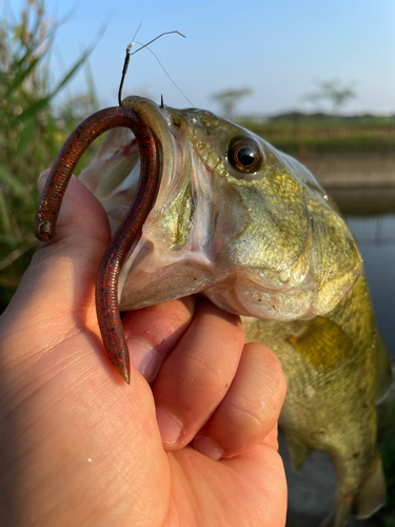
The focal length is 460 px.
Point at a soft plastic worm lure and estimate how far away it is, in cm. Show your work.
Location: (126, 226)
Opposite edges: (123, 377), (136, 33)
Span in the image = √((136 − 123)² + (377 − 33)²) = 344 px
True span ≈ 11.5 cm
Distance from the camera = focal length × true span ÷ span in the image = 460 × 11.5 ÷ 344 = 15.4 cm
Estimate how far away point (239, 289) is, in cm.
17.7
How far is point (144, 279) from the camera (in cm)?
16.4
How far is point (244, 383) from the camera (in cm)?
20.0
